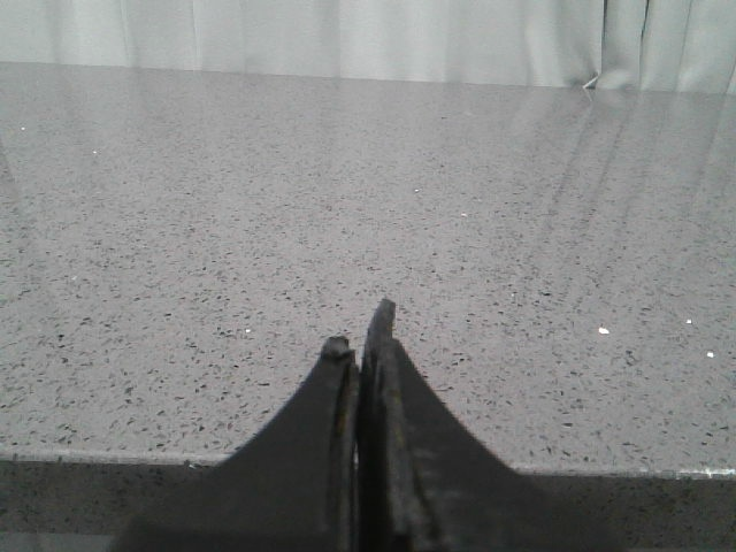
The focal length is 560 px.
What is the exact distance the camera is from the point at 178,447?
189 mm

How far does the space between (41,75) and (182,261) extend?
540 millimetres

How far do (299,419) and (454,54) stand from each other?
2.395ft

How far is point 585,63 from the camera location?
74.9 cm

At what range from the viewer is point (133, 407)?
20.5cm

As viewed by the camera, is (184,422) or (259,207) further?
(259,207)

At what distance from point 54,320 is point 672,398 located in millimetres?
258

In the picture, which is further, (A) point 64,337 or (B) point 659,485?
(A) point 64,337

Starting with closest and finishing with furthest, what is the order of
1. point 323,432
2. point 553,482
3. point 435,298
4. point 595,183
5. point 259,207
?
point 323,432, point 553,482, point 435,298, point 259,207, point 595,183

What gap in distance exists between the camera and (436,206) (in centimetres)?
38.0

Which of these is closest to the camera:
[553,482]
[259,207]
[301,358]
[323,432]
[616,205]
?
[323,432]

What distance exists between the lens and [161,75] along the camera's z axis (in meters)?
0.72

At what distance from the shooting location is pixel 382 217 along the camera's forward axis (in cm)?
36.0

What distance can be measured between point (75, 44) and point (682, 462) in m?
0.81

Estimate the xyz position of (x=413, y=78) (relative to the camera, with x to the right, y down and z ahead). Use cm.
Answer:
(6.0, -23.1, 76.1)

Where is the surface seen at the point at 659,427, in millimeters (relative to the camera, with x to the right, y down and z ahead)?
(106, 64, 207)

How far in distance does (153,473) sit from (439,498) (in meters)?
0.15

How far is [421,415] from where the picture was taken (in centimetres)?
8.6

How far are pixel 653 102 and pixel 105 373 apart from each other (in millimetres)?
695

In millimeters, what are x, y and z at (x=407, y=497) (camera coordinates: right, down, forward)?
(5, 29, 68)

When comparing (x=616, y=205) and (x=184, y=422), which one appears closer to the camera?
(x=184, y=422)

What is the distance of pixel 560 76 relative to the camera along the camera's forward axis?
76.0 cm

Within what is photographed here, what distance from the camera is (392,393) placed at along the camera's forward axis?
0.09 meters
